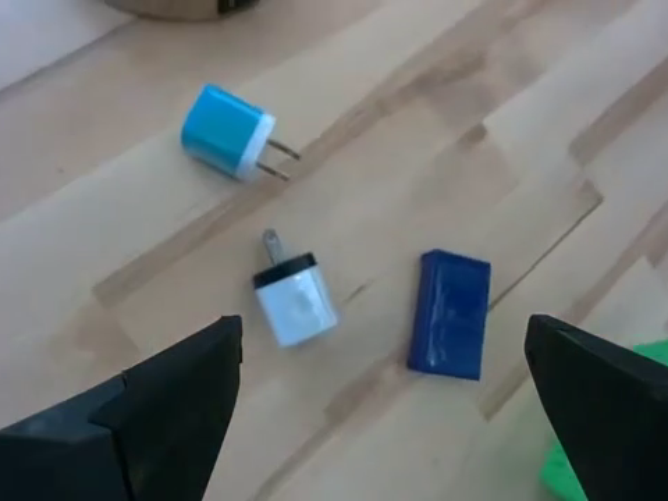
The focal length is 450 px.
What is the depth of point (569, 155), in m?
0.285
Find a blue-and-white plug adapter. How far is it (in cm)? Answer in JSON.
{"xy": [227, 125], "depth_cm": 19.4}
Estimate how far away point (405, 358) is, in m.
0.232
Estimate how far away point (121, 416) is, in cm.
6.0
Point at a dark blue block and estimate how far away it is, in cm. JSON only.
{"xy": [457, 276], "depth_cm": 23.0}
